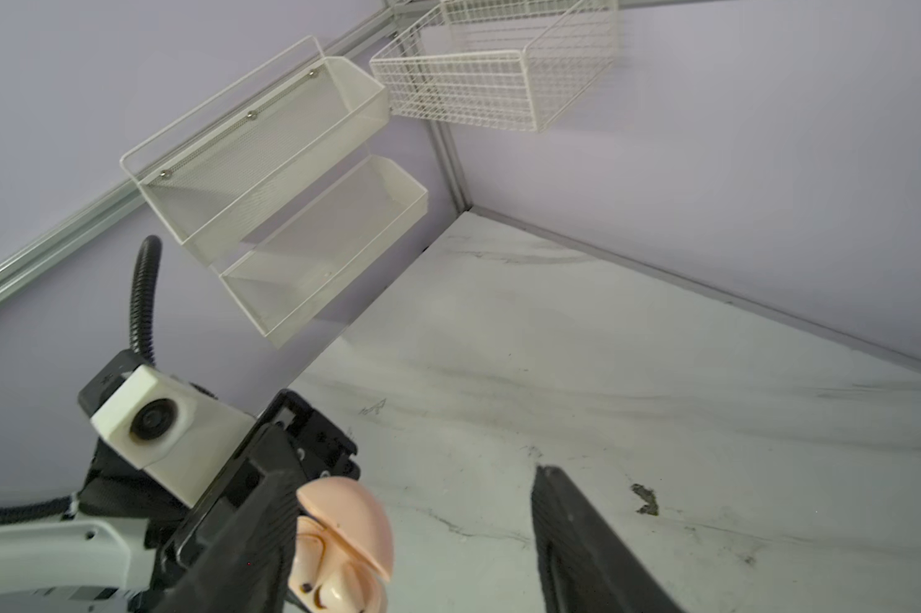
### Should the end effector go left or right so it's aligned with the lid seen at (357, 521)?
a) right b) left
b

### Given the gripper's current pointing direction, how far ahead of the fingertips is the lid seen at (357, 521)?
a) 0.8cm b) 1.3cm c) 2.1cm d) 3.4cm
d

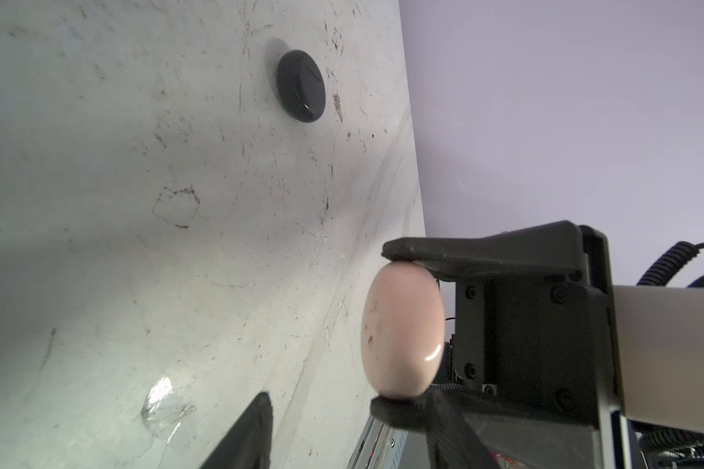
### Should the end effector go left or right so it's aligned with the black case seen at (301, 85)?
a) left b) right
a

### Given the gripper's current pointing direction, how far ahead of the fingertips is the black case seen at (301, 85)?
a) 18.4cm b) 40.1cm
a

